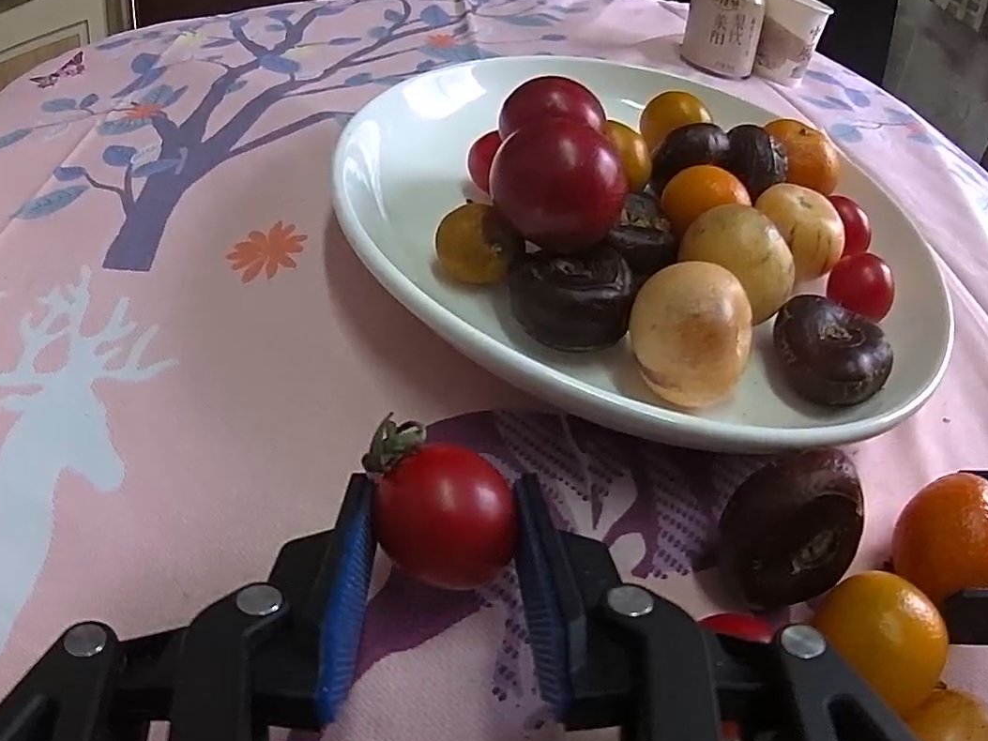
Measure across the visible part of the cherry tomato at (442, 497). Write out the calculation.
Physical span ≈ 2.8 cm
Endpoints: (406, 573), (466, 448)
Span in pixels = √((466 − 406)² + (573 − 448)²) = 139 px
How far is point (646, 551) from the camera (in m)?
0.136
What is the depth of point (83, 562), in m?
0.126
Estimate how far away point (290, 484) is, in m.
0.150
